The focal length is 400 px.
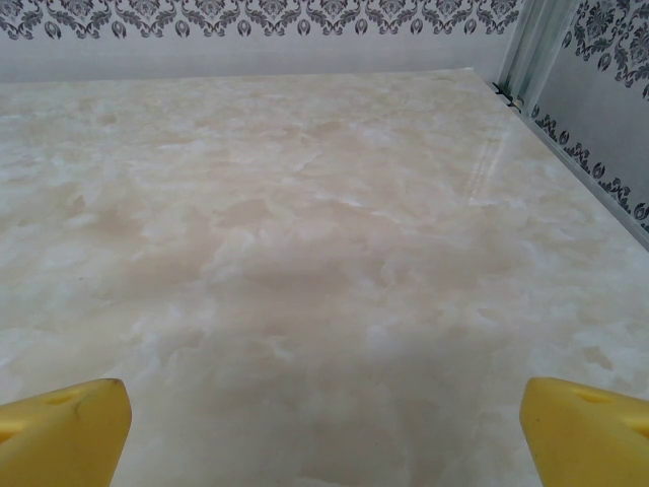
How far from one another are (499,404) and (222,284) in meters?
0.151

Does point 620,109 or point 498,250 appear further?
point 620,109

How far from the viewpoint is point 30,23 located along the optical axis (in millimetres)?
368

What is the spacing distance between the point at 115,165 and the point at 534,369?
30.4 cm

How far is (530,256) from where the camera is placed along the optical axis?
246 millimetres

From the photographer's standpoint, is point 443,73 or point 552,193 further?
point 443,73

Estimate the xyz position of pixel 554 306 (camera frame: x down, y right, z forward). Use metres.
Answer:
(0.033, 0.127, 0.219)

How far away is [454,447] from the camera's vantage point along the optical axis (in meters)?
0.166

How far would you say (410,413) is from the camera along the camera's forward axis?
17.6cm

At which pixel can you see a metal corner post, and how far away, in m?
[527,51], 0.434 m

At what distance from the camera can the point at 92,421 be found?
80 millimetres

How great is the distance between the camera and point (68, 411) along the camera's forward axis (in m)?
0.074

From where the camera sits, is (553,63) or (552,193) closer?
(552,193)

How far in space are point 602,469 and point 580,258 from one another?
21.2 cm

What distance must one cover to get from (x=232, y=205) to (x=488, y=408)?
0.192 metres

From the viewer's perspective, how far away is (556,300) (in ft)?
0.729

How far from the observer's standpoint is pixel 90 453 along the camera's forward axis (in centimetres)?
7.9

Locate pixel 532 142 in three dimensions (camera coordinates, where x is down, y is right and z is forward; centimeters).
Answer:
(-9.1, 18.0, 34.2)
